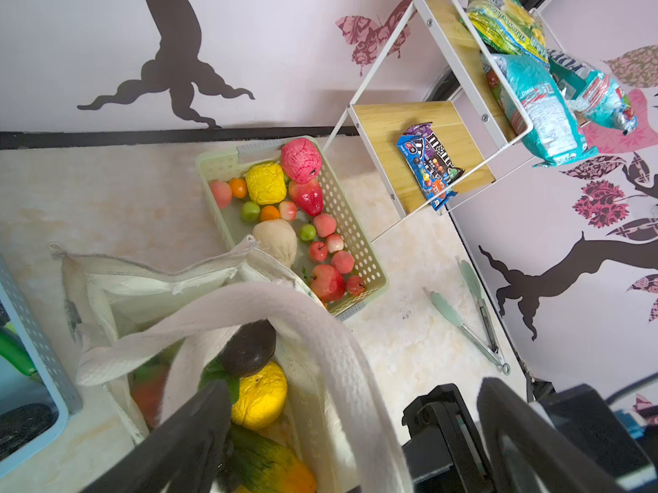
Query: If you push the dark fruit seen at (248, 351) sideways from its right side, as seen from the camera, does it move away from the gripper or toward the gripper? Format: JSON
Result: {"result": "away from the gripper"}
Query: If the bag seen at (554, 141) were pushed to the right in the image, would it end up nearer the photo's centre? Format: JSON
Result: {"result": "no"}
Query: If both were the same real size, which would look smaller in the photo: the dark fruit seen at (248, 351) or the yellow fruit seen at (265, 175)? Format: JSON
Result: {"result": "the yellow fruit"}
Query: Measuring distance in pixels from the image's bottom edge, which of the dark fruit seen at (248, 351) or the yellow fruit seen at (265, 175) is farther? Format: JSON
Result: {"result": "the yellow fruit"}
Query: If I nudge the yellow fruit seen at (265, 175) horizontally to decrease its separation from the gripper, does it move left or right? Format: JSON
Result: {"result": "right"}
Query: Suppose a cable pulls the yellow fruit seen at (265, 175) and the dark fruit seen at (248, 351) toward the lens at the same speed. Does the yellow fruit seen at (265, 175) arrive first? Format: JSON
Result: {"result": "no"}
